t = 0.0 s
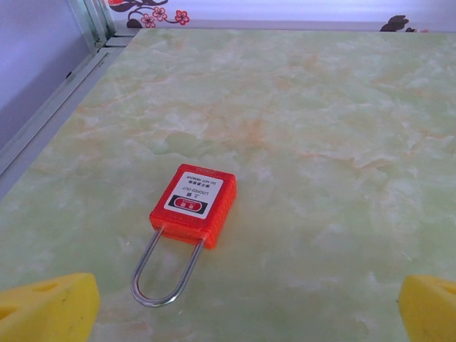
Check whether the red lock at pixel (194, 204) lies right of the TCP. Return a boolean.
False
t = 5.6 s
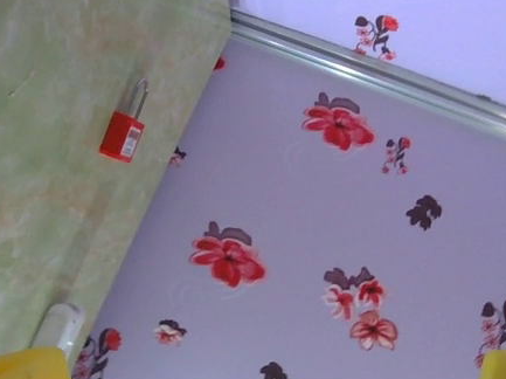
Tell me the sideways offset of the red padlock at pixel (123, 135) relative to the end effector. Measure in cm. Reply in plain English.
Roughly 15.3 centimetres to the left for the red padlock at pixel (123, 135).
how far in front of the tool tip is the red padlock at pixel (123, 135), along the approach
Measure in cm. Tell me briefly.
Approx. 36.2 centimetres.
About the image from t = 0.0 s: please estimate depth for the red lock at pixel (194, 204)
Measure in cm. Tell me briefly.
17.8 centimetres.
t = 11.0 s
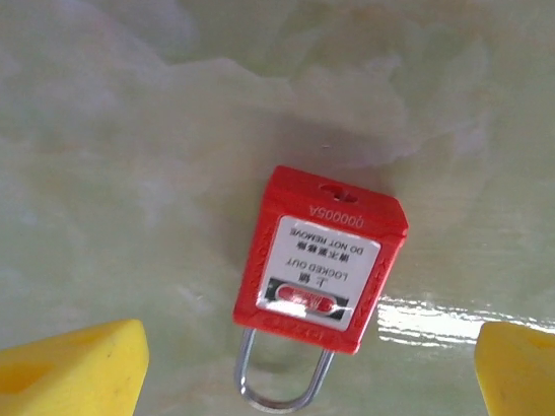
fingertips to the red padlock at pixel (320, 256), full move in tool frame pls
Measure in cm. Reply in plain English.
0.3 centimetres to the right, 0.5 centimetres up and 1.6 centimetres forward to reach the red padlock at pixel (320, 256).
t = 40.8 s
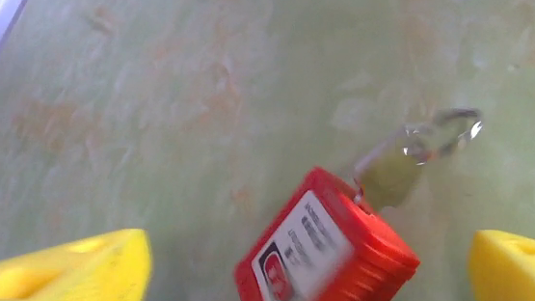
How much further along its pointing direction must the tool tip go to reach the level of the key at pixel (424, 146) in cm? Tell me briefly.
Roughly 3.3 centimetres.
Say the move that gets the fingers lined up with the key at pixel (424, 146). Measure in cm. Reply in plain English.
3.7 centimetres to the right and 0.2 centimetres up in the gripper's own frame.
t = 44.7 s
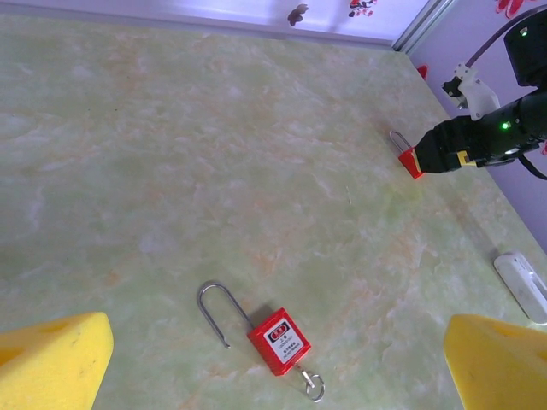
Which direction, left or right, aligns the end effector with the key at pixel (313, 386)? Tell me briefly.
The key at pixel (313, 386)? right.
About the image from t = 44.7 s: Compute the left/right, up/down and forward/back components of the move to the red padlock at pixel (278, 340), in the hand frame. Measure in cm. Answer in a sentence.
You'd move 0.0 centimetres to the right, 17.9 centimetres down and 13.4 centimetres forward.
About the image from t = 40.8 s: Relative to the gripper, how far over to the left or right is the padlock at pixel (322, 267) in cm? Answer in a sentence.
It's 0.4 centimetres to the right.
